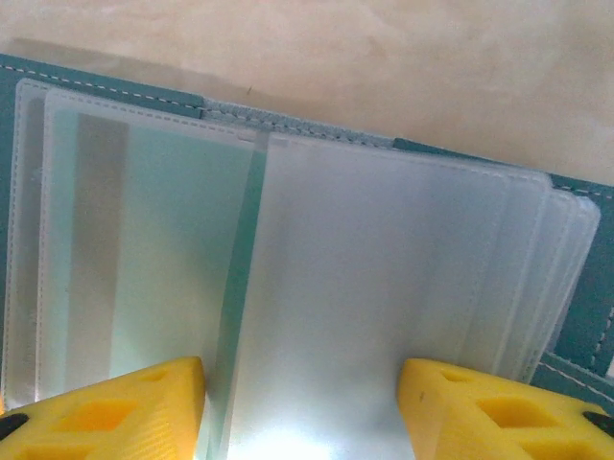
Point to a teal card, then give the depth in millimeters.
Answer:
(144, 259), 91 millimeters

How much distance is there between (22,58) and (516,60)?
0.385 feet

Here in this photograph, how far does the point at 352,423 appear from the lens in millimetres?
88

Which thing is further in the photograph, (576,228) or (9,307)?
(9,307)

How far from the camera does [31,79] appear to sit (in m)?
0.091

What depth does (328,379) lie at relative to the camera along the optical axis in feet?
0.282

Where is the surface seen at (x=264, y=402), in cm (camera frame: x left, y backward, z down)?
(1.0, -8.7, 3.9)

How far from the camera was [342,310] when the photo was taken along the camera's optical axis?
8.3 cm

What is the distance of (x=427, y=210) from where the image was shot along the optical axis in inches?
3.08

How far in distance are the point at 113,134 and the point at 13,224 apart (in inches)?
1.43

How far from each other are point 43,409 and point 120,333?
0.031m

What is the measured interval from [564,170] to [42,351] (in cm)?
13.7

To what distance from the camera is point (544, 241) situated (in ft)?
0.258

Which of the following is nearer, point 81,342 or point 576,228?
point 576,228

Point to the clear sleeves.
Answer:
(384, 287)

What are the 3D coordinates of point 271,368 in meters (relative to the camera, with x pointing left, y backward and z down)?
(0.008, -0.085, 0.031)

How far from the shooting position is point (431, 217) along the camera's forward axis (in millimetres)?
78

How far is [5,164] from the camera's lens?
92 millimetres
